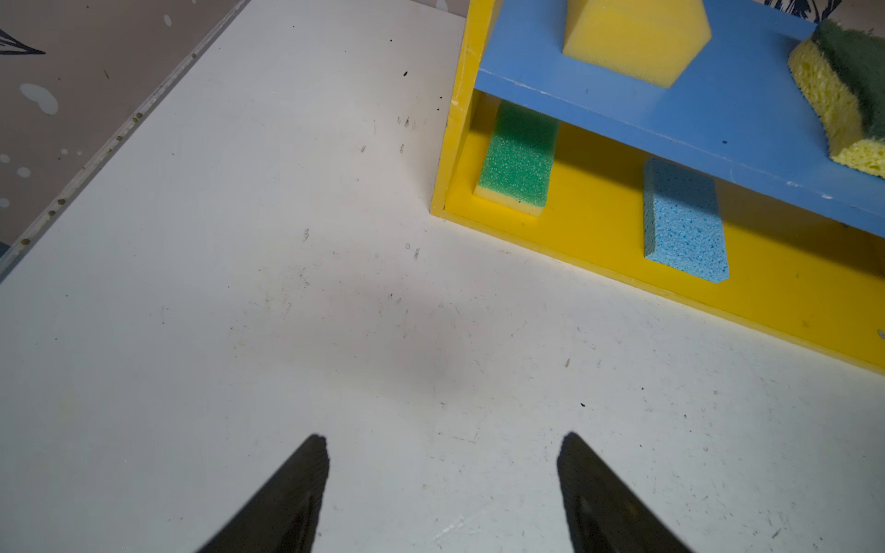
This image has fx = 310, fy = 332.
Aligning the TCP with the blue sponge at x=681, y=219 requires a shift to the right.
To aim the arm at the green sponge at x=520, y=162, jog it 77 mm to the right and 39 mm up.
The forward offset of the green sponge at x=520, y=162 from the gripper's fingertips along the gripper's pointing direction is 252 mm.
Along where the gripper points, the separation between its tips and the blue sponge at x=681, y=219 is 239 mm.
